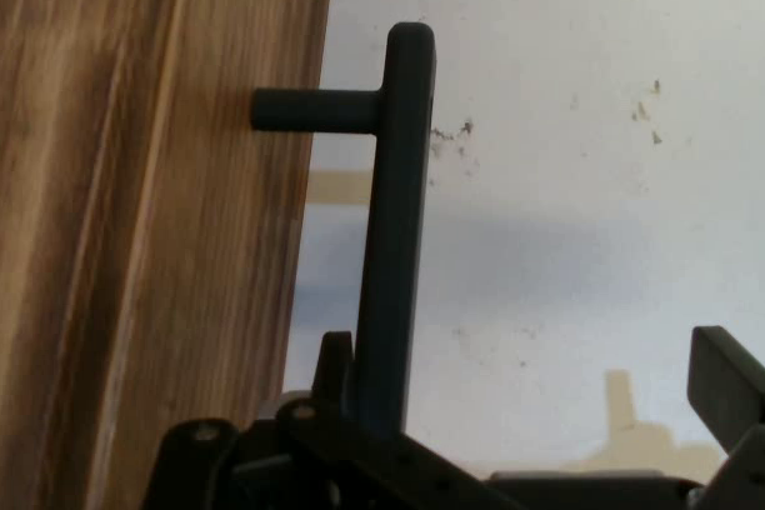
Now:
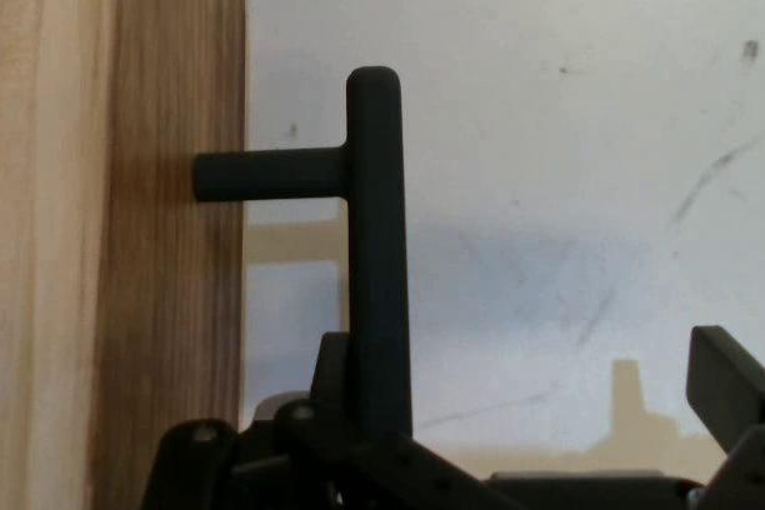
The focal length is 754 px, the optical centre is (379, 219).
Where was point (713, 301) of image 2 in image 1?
out of view
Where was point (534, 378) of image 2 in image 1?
out of view
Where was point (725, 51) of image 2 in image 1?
out of view
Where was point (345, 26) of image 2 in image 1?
out of view
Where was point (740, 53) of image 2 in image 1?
out of view
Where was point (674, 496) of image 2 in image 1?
on the gripper
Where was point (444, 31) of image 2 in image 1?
out of view
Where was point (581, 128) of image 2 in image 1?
out of view
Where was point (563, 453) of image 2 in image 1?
out of view
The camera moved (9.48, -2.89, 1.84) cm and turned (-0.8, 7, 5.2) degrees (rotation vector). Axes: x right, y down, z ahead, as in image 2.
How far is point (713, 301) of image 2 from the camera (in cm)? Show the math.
In image 1: out of view, so can't triangulate
Depth by eye ≈ 24.5 cm
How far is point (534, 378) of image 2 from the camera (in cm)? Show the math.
In image 1: out of view, so can't triangulate
Depth by eye ≈ 24.5 cm
